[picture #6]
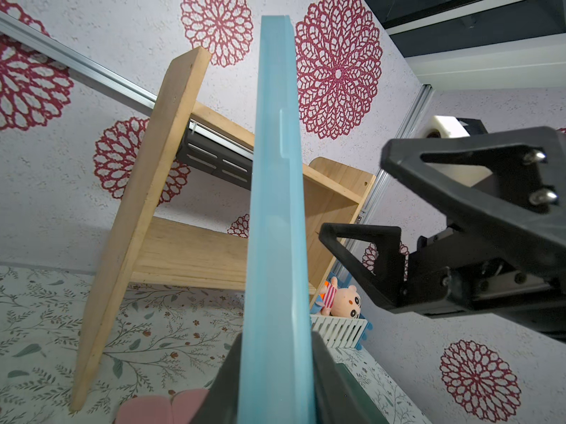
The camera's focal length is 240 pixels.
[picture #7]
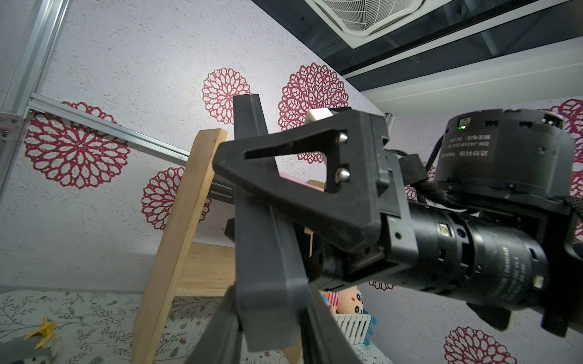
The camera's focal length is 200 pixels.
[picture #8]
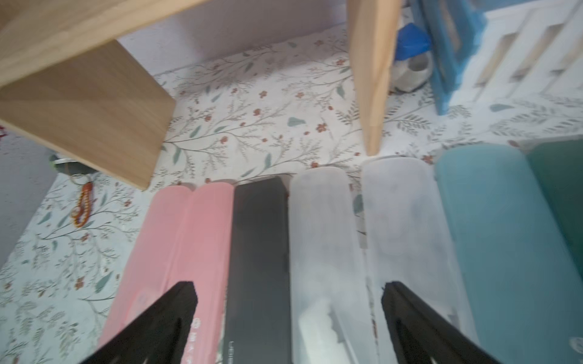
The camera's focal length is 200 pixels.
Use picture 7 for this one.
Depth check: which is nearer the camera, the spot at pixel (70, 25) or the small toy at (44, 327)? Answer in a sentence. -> Comparing the spot at pixel (70, 25) with the small toy at (44, 327), the nearer to the camera is the small toy at (44, 327).
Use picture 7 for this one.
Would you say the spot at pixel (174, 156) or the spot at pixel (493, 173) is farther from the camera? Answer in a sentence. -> Of the spot at pixel (174, 156) and the spot at pixel (493, 173), the camera is farther from the spot at pixel (174, 156).
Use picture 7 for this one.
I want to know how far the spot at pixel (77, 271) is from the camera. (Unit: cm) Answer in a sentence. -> The spot at pixel (77, 271) is at a depth of 56.4 centimetres.
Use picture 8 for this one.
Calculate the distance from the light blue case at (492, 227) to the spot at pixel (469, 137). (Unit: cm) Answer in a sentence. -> The distance of the light blue case at (492, 227) from the spot at pixel (469, 137) is about 10.0 centimetres.
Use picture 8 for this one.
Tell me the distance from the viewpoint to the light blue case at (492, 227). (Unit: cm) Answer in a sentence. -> The z-distance from the camera to the light blue case at (492, 227) is 19.7 centimetres.
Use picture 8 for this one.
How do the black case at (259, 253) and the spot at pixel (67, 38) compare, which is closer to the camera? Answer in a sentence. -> Comparing the black case at (259, 253) and the spot at pixel (67, 38), the smaller distance from the camera belongs to the spot at pixel (67, 38).
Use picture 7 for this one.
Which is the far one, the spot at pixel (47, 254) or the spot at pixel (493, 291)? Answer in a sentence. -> Depth comparison of the spot at pixel (47, 254) and the spot at pixel (493, 291): the farther is the spot at pixel (47, 254).
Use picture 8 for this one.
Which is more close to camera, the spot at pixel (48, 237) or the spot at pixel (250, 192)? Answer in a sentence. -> Comparing the spot at pixel (48, 237) with the spot at pixel (250, 192), the nearer to the camera is the spot at pixel (250, 192).
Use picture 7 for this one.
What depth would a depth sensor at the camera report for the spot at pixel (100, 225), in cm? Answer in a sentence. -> The camera sees the spot at pixel (100, 225) at a depth of 57.6 centimetres.
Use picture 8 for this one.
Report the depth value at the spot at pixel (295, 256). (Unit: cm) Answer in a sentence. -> Measured from the camera, the spot at pixel (295, 256) is 24.4 centimetres away.
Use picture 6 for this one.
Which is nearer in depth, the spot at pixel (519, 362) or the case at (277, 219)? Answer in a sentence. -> Of the two, the spot at pixel (519, 362) and the case at (277, 219), the one nearest the camera is the case at (277, 219).
